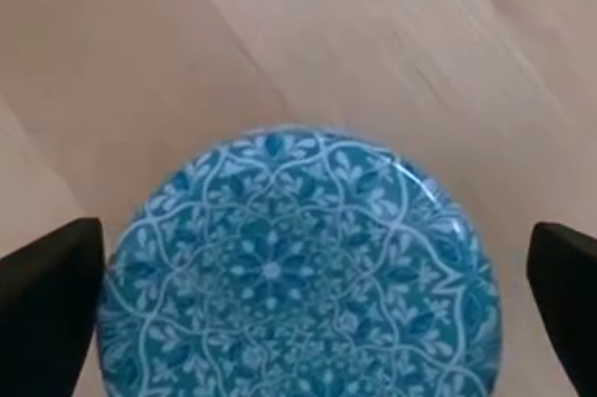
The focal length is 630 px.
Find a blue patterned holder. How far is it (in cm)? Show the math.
Pixel: (299, 336)
Endpoints: (101, 308), (499, 311)
Span in pixels = √((499 - 101)² + (311 - 308)²) = 398 px
True span ≈ 6.1 cm
Depth = focal length × true span / span in pixels = 630 × 6.1 / 398 = 9.7 cm
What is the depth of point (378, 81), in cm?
12.9
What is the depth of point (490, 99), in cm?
12.9
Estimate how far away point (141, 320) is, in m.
0.095
